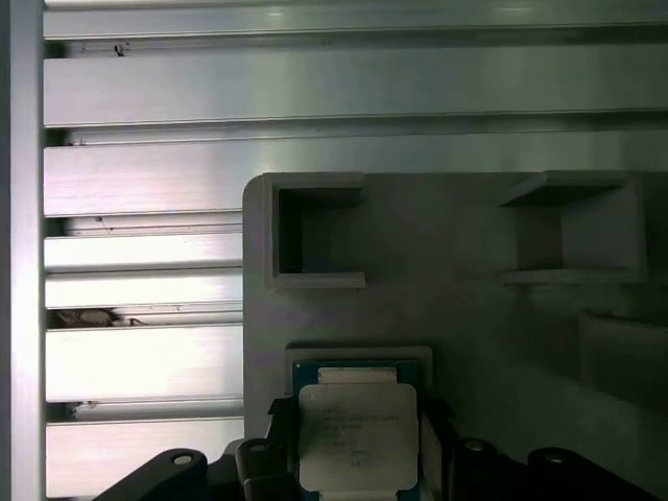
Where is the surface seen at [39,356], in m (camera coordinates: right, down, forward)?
(-0.127, 0.043, 0.176)

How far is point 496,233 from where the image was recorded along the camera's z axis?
17.3cm

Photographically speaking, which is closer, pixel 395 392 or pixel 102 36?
pixel 395 392

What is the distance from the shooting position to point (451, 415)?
0.130m

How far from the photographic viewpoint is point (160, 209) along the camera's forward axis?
0.586ft

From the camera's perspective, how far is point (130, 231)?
0.181 metres

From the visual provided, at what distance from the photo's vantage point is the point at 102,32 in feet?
0.598

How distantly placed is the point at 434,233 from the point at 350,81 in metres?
0.077

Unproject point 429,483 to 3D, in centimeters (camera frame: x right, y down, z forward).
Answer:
(3.0, 7.1, 12.8)

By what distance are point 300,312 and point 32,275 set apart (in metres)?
0.118

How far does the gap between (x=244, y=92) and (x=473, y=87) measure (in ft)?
0.333

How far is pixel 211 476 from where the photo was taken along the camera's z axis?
10.2 cm

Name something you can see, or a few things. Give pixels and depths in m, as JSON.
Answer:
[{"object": "cpu", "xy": [357, 437], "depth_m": 0.150}]

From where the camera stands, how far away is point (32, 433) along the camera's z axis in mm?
174

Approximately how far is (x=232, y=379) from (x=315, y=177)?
0.096m

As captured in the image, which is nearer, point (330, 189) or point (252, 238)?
point (330, 189)

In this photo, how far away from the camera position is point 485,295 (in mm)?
172
